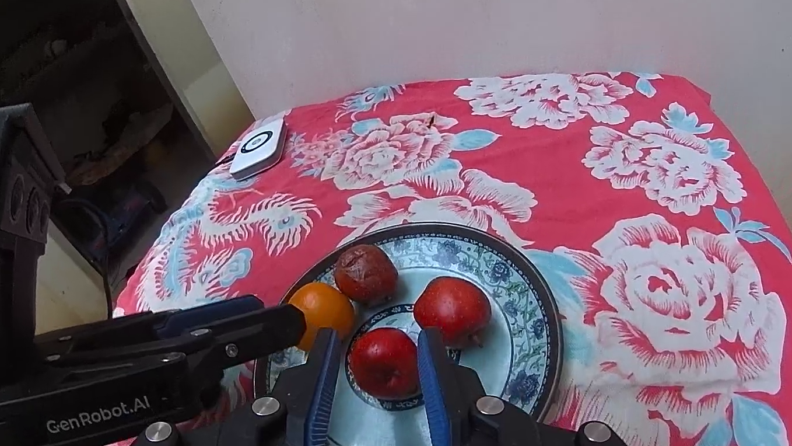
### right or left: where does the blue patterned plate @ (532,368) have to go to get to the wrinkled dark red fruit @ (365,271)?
Left.

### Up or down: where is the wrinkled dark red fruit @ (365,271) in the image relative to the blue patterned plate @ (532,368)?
Up.

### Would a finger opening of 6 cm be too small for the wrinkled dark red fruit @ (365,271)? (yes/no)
No.

